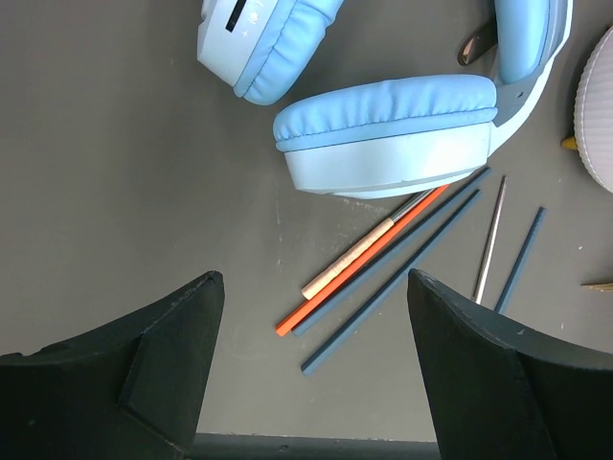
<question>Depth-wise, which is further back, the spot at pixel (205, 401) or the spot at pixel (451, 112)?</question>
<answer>spot at pixel (205, 401)</answer>
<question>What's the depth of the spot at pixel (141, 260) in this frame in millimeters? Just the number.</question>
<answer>231</answer>
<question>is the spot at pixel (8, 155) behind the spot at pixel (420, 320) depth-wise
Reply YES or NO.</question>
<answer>YES.</answer>
